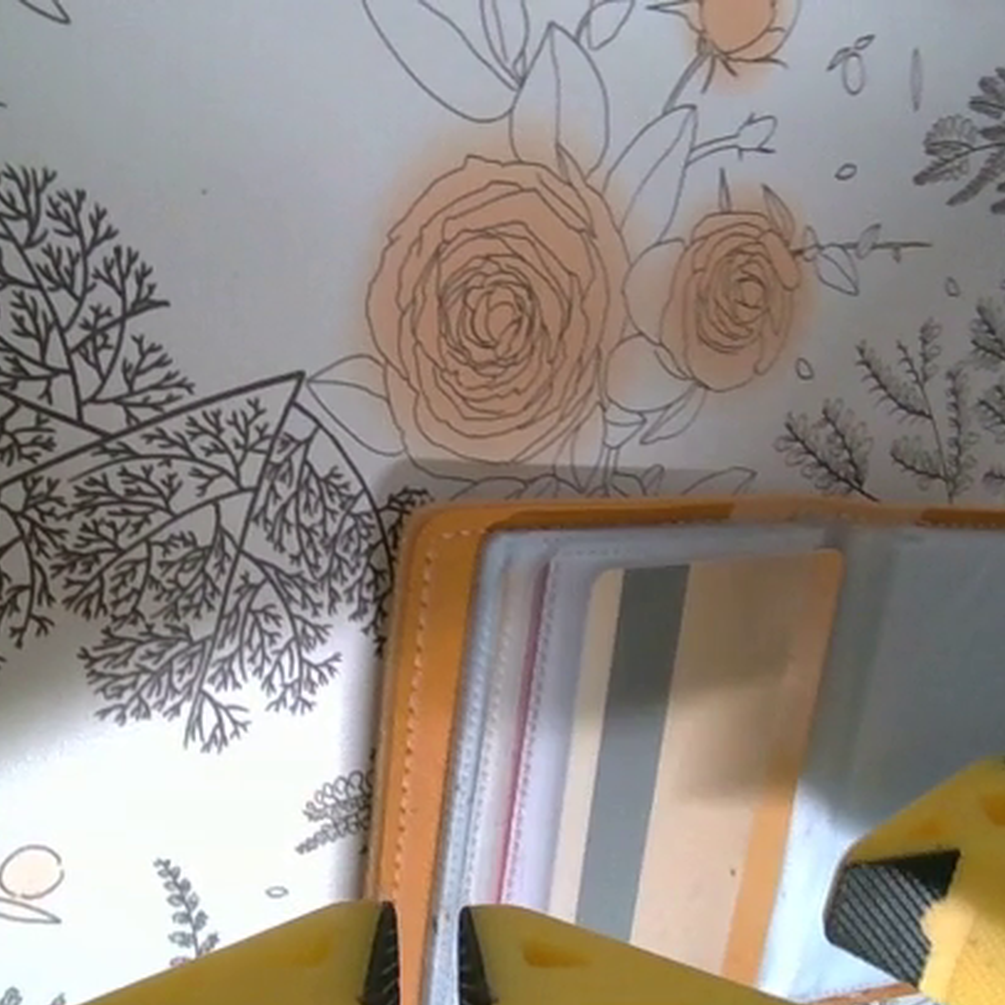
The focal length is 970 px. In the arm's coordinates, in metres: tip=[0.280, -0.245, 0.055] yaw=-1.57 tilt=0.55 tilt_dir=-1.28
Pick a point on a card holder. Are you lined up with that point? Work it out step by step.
Card holder: at (428, 744)
Spot straight below the gripper: (270, 775)
Gap right in the image ≈ 0.019 m
Gap up in the image ≈ 0.004 m
Image right, in the arm's axes = (cos(yaw), sin(yaw)) = (cos(-1.57), sin(-1.57)) = (0.001, -1.000)
Image up, in the arm's axes = (-sin(yaw), cos(yaw)) = (1.000, 0.001)
Move = gap right × image right + gap up × image up = 0.019 × (0.001, -1.000) + 0.004 × (1.000, 0.001) = (0.004, -0.019) m
New position = tip + move = (0.280, -0.245) + (0.004, -0.019) = (0.284, -0.264) m
Distance to move = √(0.004² + (-0.019)²) = 0.019 m
Lined up (within 0.02 m)? 0.019 < 0.02, so yes
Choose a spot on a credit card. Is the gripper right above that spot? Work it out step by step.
Credit card: at (712, 744)
Spot straight below the gripper: (270, 775)
Gap right in the image ≈ 0.070 m
Gap up in the image ≈ -0.009 m (as if seen from straight overhead; perspective puts the point's pixel above the landing spot)
Image right, in the arm's axes = (cos(yaw), sin(yaw)) = (cos(-1.57), sin(-1.57)) = (0.001, -1.000)
Image up, in the arm's axes = (-sin(yaw), cos(yaw)) = (1.000, 0.001)
Move = gap right × image right + gap up × image up = 0.070 × (0.001, -1.000) + (-0.009) × (1.000, 0.001) = (-0.009, -0.070) m
New position = tip + move = (0.280, -0.245) + (-0.009, -0.070) = (0.271, -0.315) m
Distance to move = √((-0.009)² + (-0.070)²) = 0.071 m
Lined up (within 0.02 m)? 0.071 ≥ 0.02, so no
